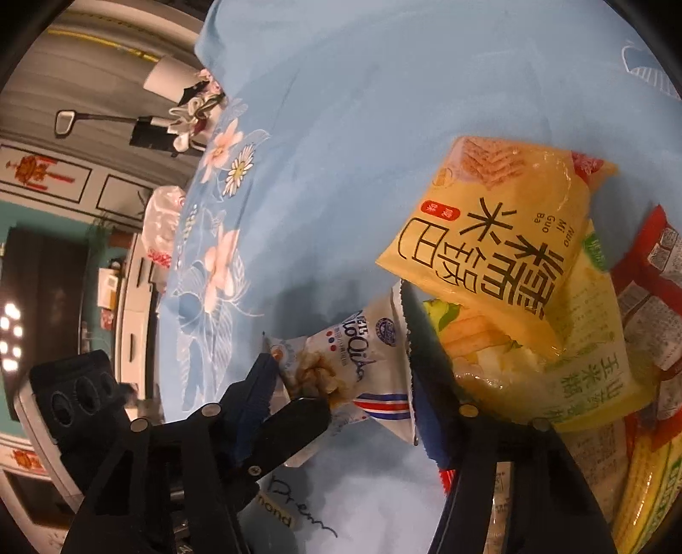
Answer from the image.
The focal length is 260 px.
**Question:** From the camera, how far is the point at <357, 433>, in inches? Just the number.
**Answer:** 5.0

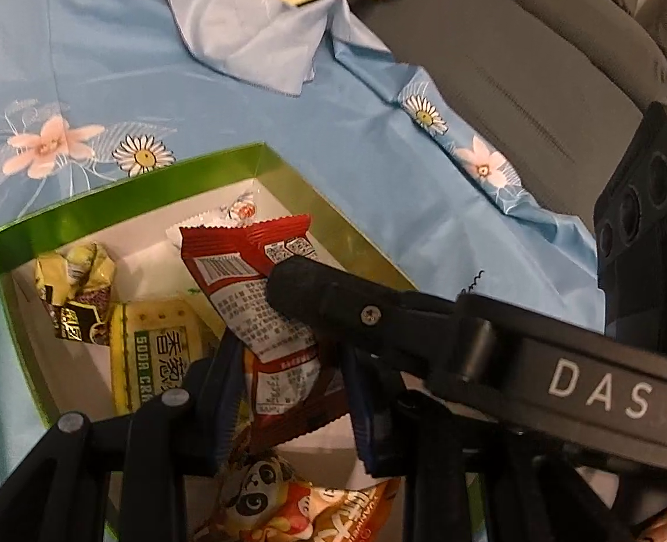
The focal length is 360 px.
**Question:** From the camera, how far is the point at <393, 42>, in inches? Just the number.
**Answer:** 21.2

